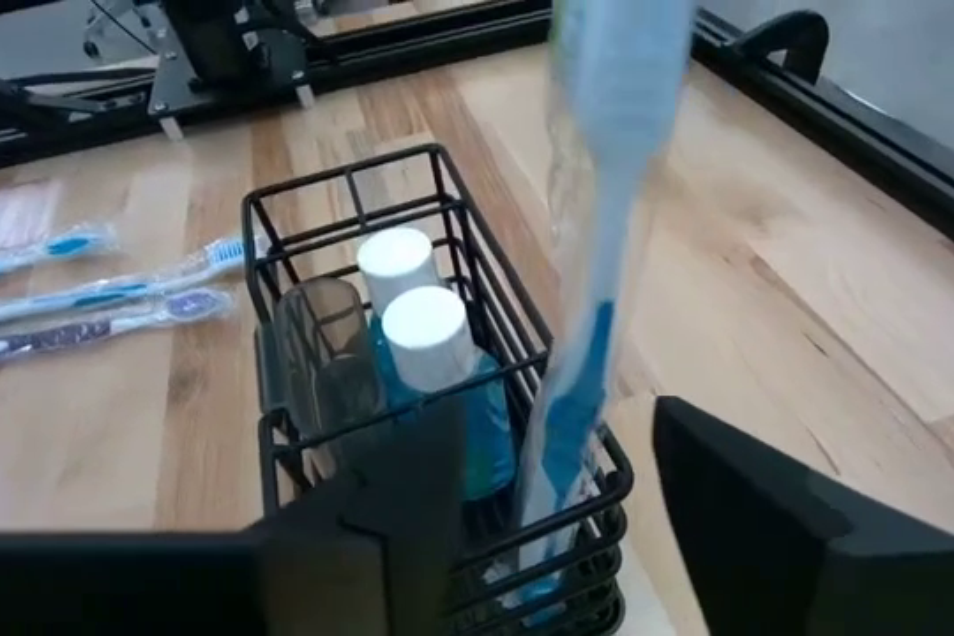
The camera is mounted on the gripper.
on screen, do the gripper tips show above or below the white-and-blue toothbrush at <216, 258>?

The gripper tips appear below the white-and-blue toothbrush at <216, 258> in the shot.

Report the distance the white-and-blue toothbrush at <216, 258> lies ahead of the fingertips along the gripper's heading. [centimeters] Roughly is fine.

Along the gripper's pointing direction, the white-and-blue toothbrush at <216, 258> lies ahead of the fingertips by 22 centimeters.

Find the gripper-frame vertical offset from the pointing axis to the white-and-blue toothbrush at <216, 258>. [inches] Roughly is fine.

The gripper's vertical error to the white-and-blue toothbrush at <216, 258>, expressed in its own frame, is 1 inch down.

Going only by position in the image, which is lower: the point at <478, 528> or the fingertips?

In the image, the point at <478, 528> appears lower than the fingertips.

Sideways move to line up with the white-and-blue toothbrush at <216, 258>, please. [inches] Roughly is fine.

Laterally, the white-and-blue toothbrush at <216, 258> lies away from the gripper tips by 7 inches to the left.

